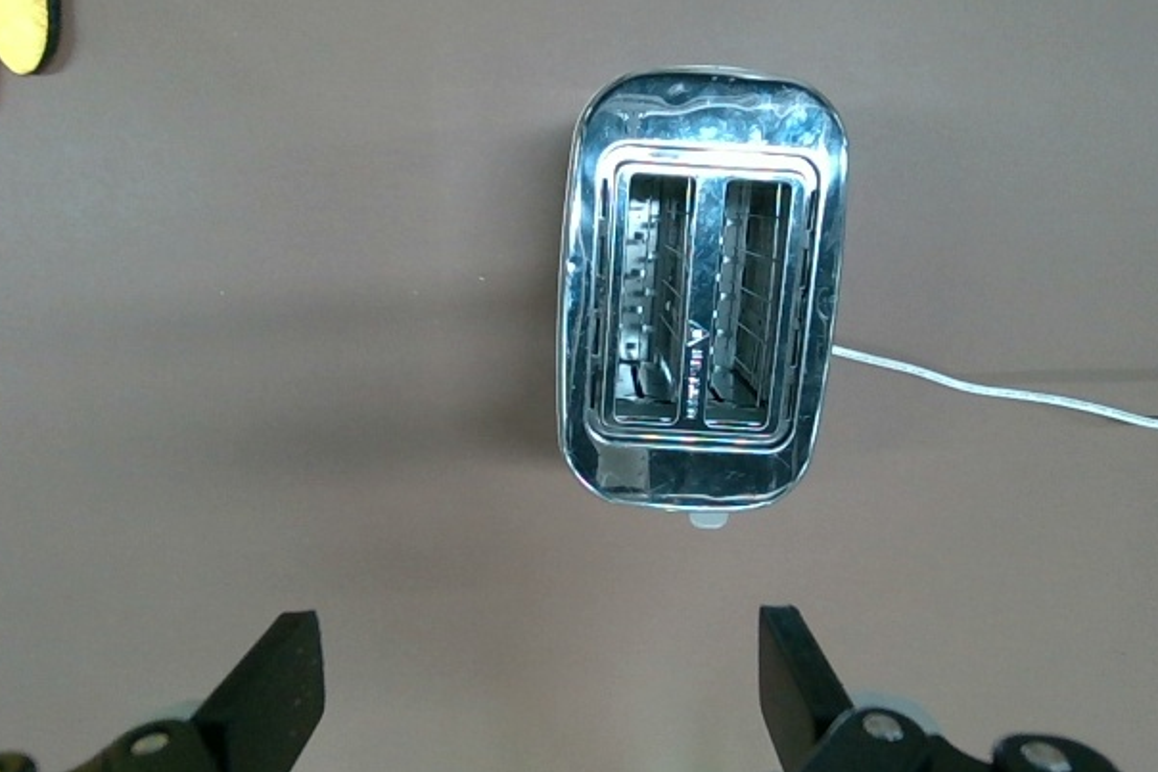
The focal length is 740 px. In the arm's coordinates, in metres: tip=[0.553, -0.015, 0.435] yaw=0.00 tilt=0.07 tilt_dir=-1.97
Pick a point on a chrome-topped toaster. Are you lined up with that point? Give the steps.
Chrome-topped toaster: pixel (700, 340)
Going straight down, the gripper lands at: (578, 372)
Error right in the picture ≈ 0.068 m
Error up in the picture ≈ 0.018 m
Picture right, in the arm's axes = (cos(yaw), sin(yaw)) = (cos(0.00), sin(0.00)) = (1.000, 0.000)
Picture up, in the arm's axes = (-sin(yaw), cos(yaw)) = (0.000, 1.000)
Move = error right * picture right + error up * picture up = 0.068 * (1.000, 0.000) + 0.018 * (0.000, 1.000) = (0.068, 0.018) m
Target = tip + move = (0.553, -0.015) + (0.068, 0.018) = (0.621, 0.003) m
Length of the move = sqrt(0.068^2 + 0.018^2) = 0.070 m
Lined up (within 0.02 m)? 0.070 >= 0.02, so no
